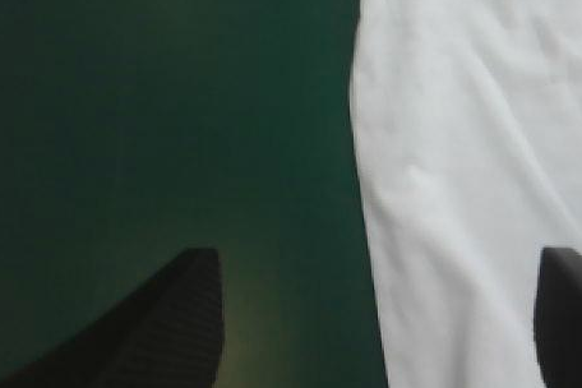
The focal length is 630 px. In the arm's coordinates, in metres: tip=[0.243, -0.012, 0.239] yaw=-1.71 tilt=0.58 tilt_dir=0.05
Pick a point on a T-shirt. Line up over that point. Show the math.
T-shirt: at (569, 73)
Spot straight below the gripper: (428, 270)
Gap right in the image ≈ 0.068 m
Gap up in the image ≈ 0.085 m
Image right, in the arm's axes = (cos(yaw), sin(yaw)) = (cos(-1.71), sin(-1.71)) = (-0.139, -0.990)
Image up, in the arm's axes = (-sin(yaw), cos(yaw)) = (0.990, -0.139)
Move = gap right × image right + gap up × image up = 0.068 × (-0.139, -0.990) + 0.085 × (0.990, -0.139) = (0.075, -0.079) m
Target = tip + move = (0.243, -0.012) + (0.075, -0.079) = (0.318, -0.091) m
Length of the move = √(0.075² + (-0.079)²) = 0.109 m
Lined up before the move (within 0.02 m)? 0.109 ≥ 0.02, so no
